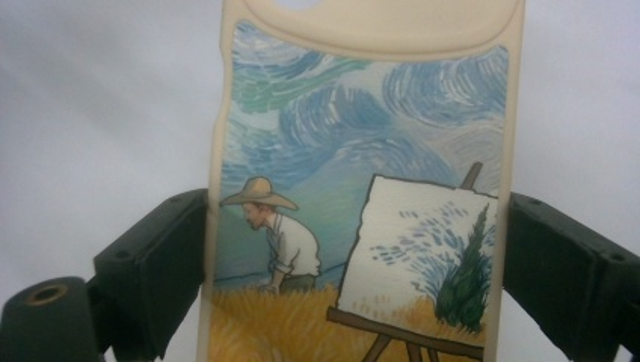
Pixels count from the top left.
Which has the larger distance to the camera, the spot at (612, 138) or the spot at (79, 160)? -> the spot at (79, 160)
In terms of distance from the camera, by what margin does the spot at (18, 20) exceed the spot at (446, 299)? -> around 0.139m
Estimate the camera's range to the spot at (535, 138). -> around 0.152m
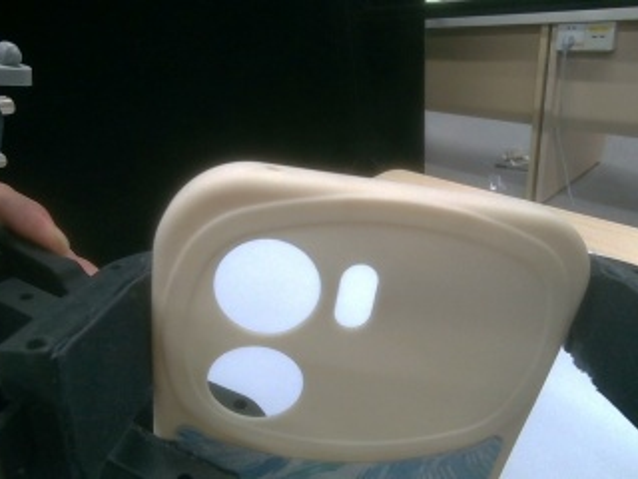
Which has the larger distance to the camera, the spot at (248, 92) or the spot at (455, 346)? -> the spot at (248, 92)
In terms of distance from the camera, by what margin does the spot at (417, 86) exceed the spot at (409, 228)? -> around 1.264m
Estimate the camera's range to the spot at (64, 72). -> around 0.890m
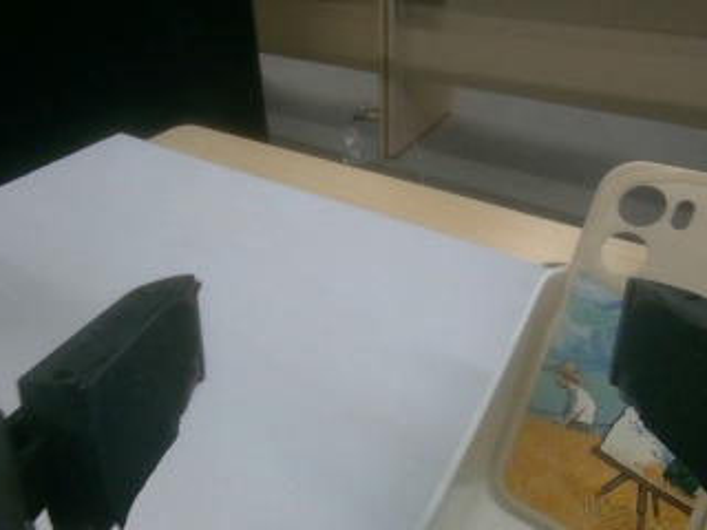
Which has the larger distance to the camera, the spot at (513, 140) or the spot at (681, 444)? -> the spot at (513, 140)
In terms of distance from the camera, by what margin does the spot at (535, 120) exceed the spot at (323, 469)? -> around 1.913m
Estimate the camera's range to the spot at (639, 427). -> around 0.198m
